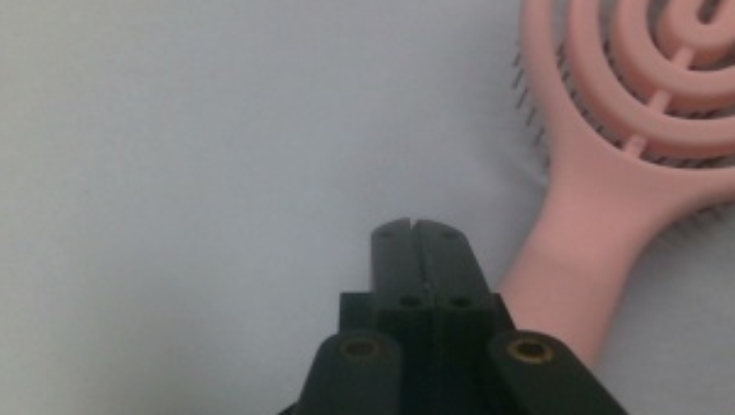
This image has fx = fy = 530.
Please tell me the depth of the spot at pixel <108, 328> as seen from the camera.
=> Around 14.4 centimetres.
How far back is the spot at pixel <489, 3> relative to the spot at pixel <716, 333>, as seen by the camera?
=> Around 4.1 centimetres.
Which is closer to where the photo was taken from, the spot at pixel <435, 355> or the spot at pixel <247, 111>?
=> The spot at pixel <435, 355>.
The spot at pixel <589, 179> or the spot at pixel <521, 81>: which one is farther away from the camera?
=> The spot at pixel <521, 81>.
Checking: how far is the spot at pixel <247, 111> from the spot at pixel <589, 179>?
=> Around 10.5 centimetres.
